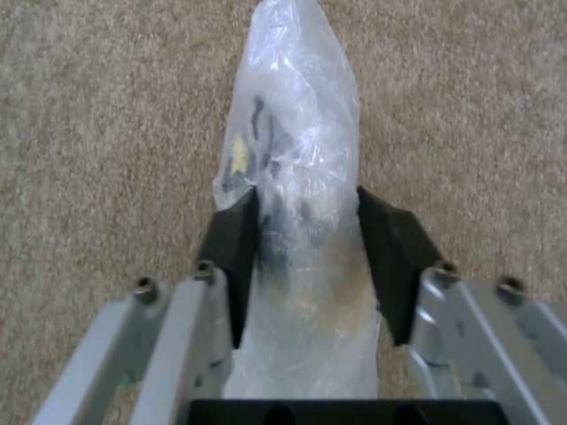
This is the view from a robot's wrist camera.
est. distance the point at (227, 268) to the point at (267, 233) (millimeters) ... 35
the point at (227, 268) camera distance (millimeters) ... 85
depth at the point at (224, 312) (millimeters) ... 84
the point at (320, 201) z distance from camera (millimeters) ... 111
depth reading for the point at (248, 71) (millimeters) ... 132
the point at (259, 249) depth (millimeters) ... 120
